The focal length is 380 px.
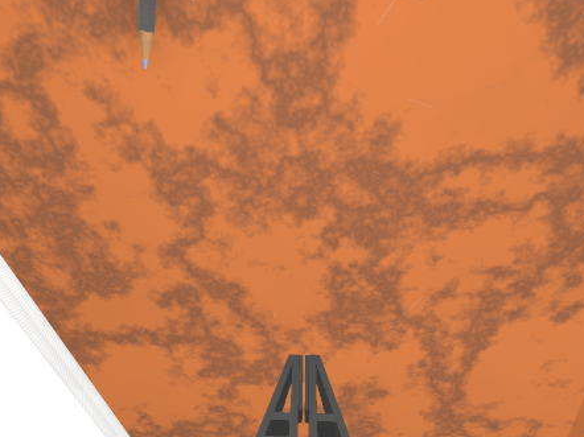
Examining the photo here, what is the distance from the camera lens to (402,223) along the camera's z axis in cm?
30.9

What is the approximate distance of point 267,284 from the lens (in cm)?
34.9

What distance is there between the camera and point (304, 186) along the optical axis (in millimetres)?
295

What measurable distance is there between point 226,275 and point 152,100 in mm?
161

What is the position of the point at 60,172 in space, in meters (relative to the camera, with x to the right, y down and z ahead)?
(-0.181, -0.036, 0.297)

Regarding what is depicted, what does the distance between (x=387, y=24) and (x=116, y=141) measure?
0.205 meters

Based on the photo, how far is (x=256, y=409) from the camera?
454 millimetres

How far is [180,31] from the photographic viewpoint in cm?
24.1

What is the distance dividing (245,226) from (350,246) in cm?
9.2

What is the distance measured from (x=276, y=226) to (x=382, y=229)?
8.8 centimetres

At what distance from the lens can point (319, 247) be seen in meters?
0.325

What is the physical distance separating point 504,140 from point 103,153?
295mm

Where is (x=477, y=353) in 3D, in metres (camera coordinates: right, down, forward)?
(0.193, 0.140, 0.387)

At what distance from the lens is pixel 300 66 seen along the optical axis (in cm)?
25.0

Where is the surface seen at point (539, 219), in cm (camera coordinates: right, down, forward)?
(20.0, 0.1, 30.2)

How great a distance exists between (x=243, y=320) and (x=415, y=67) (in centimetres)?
27.0

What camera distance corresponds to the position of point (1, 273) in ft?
1.582

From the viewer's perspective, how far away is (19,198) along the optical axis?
31.1 cm
